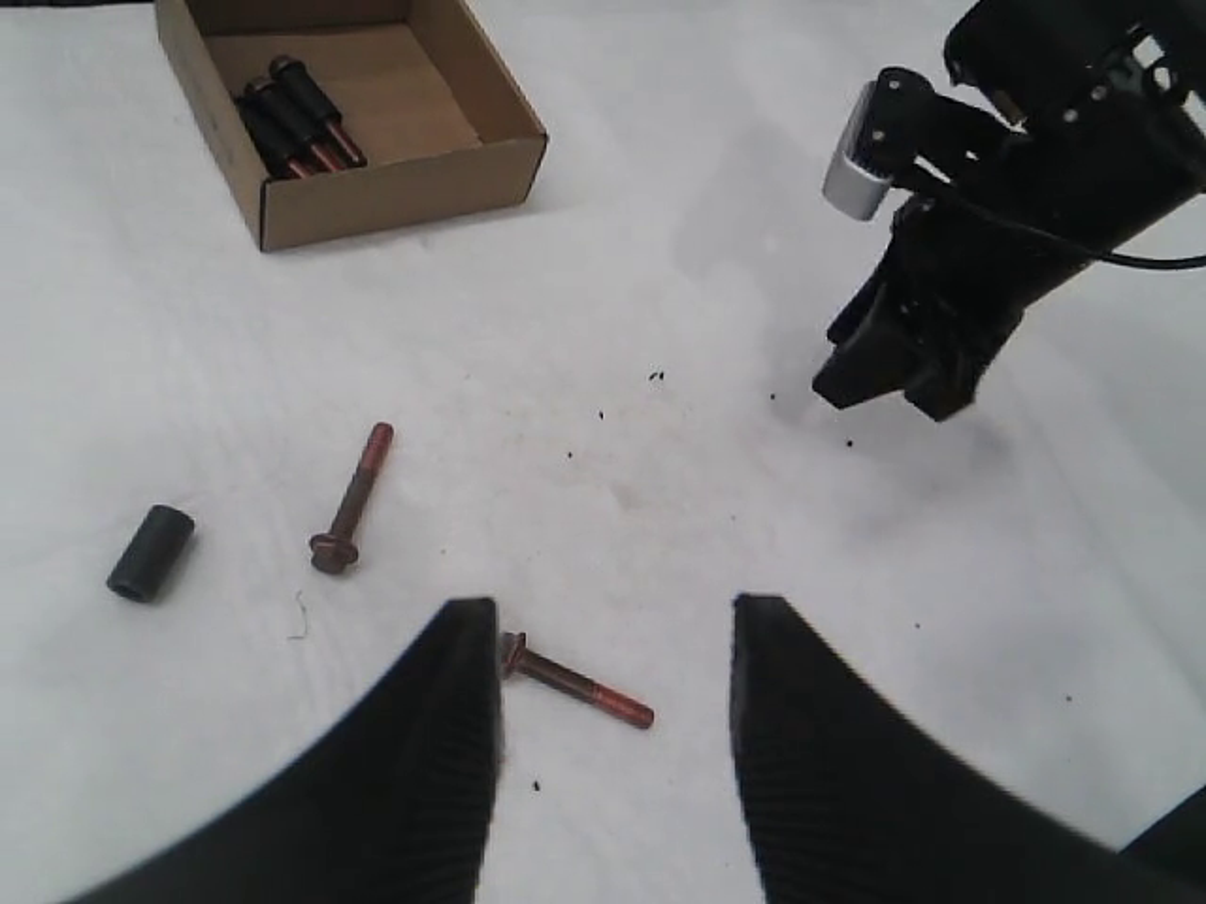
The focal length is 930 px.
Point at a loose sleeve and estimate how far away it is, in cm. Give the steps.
Position in the image: (151, 552)
Edge pixels: (131, 541), (174, 567)
Size in pixels = sqrt((174 - 131)^2 + (567 - 541)^2) = 50 px
Physical size: about 1.8 cm
Distance = focal length * physical size / size in pixels = 930 * 1.8 / 50 = 33.5 cm
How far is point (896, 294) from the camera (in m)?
0.39
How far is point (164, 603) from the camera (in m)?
0.36
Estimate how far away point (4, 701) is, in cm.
32.8
